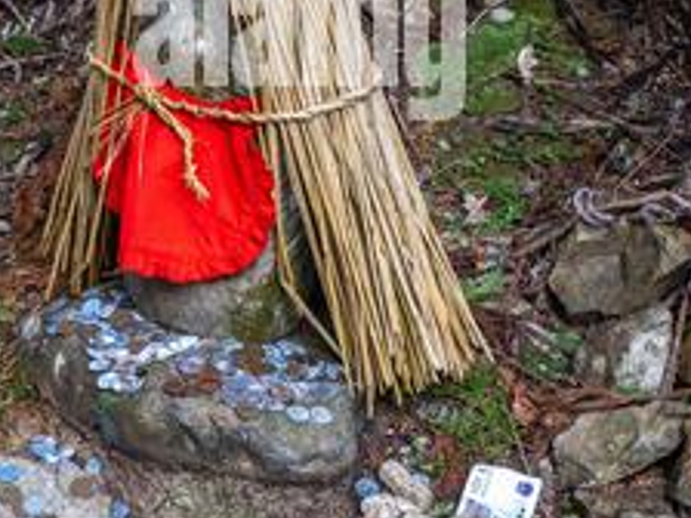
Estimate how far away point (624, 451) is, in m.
2.34
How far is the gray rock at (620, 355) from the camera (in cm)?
247.1
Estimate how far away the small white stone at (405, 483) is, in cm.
234.9
